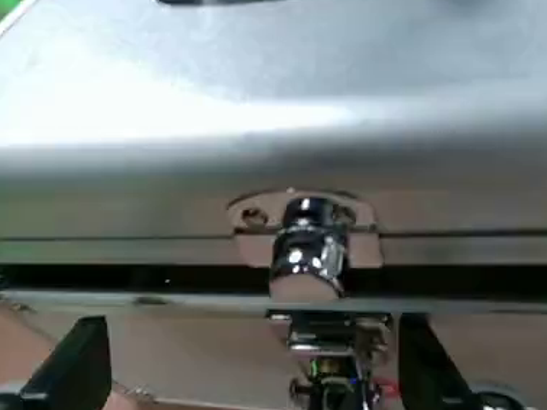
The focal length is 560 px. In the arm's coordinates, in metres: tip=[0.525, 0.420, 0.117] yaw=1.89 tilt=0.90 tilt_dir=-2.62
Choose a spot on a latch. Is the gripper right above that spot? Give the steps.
Latch: pixel (313, 248)
Where the gripper would land: (257, 327)
Offset right in the image ≈ 0.027 m
Offset up in the image ≈ -0.008 m, ignoring height (the point only appears above the landing spot because of the viewpoint)
Image right, in the arm's axes = (cos(yaw), sin(yaw)) = (cos(1.89), sin(1.89)) = (-0.314, 0.949)
Image up, in the arm's axes = (-sin(yaw), cos(yaw)) = (-0.949, -0.314)
Move = offset right × image right + offset up × image up = 0.027 × (-0.314, 0.949) + (-0.008) × (-0.949, -0.314) = (-0.001, 0.028) m
New position = tip + move = (0.525, 0.420) + (-0.001, 0.028) = (0.524, 0.448) m
Length of the move = √((-0.001)² + 0.028²) = 0.028 m
Lined up (within 0.02 m)? 0.028 ≥ 0.02, so no
